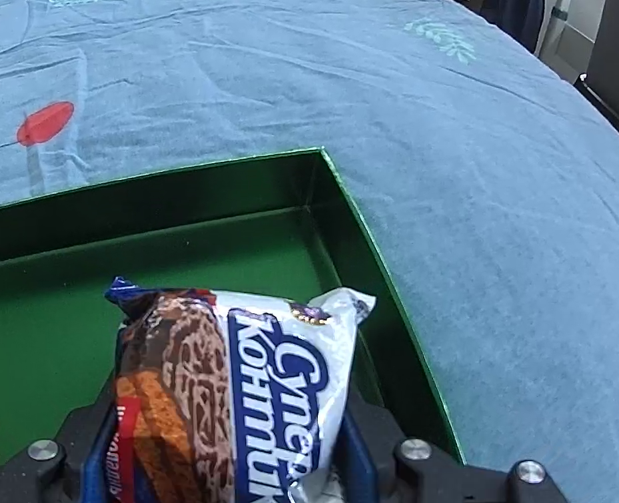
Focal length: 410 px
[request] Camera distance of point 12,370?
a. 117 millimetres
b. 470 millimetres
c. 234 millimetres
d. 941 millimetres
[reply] a
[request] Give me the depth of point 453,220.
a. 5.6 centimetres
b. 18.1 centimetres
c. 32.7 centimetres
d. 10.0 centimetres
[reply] b
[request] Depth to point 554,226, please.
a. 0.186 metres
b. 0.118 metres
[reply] a
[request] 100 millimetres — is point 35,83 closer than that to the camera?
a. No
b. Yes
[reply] a
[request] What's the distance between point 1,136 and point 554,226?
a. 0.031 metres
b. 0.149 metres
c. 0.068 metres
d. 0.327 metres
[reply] d
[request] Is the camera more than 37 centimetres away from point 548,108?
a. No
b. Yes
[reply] a
